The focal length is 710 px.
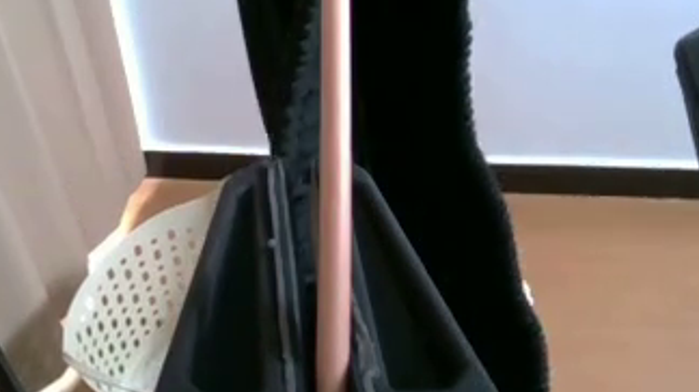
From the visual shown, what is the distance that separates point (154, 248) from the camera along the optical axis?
0.966 meters

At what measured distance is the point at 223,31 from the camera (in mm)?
1191

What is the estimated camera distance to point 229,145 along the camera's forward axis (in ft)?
4.371

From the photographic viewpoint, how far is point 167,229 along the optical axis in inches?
37.80
